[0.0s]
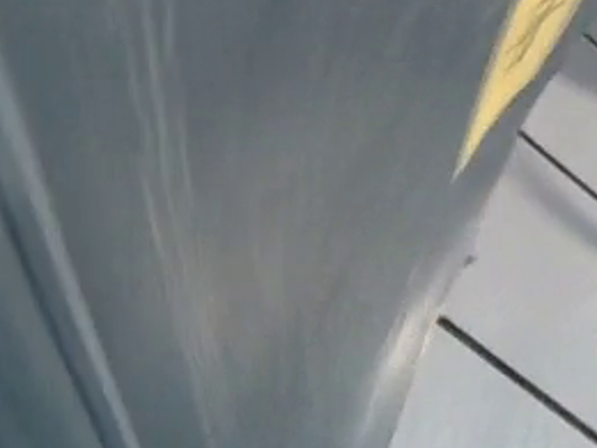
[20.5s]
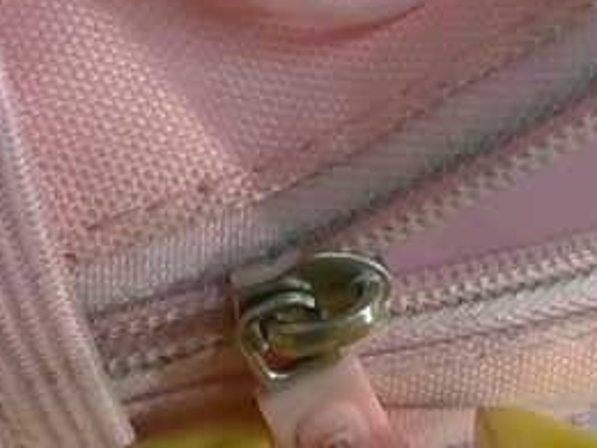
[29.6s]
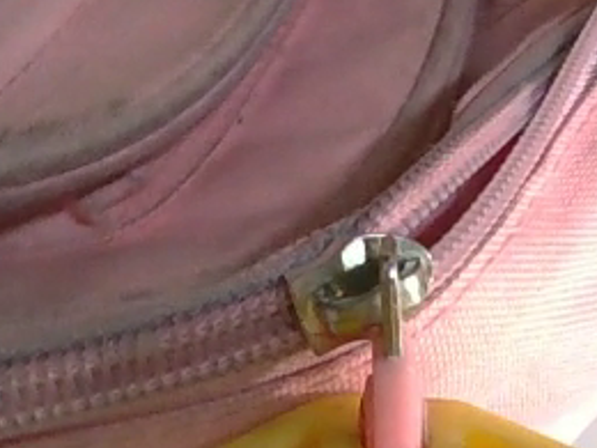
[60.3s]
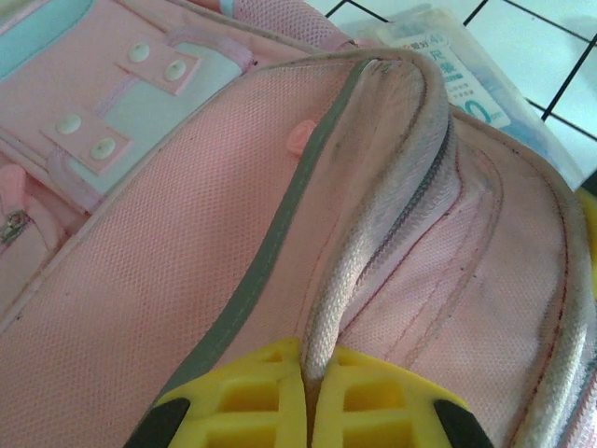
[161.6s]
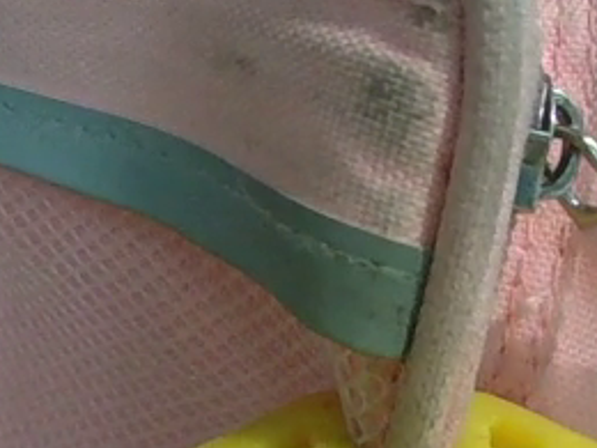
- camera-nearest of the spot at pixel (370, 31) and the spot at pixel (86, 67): spot at pixel (370, 31)
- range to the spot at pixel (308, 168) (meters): 0.08
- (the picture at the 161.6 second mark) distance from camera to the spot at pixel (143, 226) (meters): 0.10
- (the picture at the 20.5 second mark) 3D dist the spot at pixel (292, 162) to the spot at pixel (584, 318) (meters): 0.04
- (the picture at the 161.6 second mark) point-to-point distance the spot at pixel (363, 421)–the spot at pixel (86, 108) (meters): 0.04
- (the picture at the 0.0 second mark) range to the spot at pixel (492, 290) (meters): 0.27
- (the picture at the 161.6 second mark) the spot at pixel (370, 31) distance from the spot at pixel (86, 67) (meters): 0.04
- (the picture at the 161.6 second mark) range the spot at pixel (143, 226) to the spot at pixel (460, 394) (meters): 0.04
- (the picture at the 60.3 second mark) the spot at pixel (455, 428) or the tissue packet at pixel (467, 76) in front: spot at pixel (455, 428)
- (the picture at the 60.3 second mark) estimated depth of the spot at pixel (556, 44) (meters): 0.33
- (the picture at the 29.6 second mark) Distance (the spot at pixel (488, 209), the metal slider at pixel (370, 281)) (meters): 0.03
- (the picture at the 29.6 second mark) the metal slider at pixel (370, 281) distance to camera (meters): 0.08
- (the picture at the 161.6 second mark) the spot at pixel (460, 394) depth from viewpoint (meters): 0.07
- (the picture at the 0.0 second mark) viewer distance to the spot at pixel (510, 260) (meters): 0.28
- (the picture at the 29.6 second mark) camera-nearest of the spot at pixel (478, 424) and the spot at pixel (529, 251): spot at pixel (478, 424)
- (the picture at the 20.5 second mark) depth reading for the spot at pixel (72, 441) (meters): 0.08
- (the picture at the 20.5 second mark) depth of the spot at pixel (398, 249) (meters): 0.09
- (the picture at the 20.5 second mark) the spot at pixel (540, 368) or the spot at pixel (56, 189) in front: spot at pixel (56, 189)
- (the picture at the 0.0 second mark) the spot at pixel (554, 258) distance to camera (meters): 0.30
